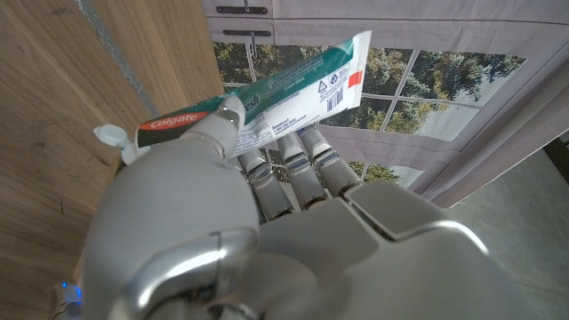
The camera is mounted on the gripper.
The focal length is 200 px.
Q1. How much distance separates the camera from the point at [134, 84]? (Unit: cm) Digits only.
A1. 33.3

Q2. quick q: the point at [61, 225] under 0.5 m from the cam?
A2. yes

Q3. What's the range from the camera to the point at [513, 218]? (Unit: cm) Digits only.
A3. 85.3

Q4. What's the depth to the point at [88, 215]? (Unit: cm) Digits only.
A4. 29.6

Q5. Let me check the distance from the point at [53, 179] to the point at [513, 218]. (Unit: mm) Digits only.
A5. 1431

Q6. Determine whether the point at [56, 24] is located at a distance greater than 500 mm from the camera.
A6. no

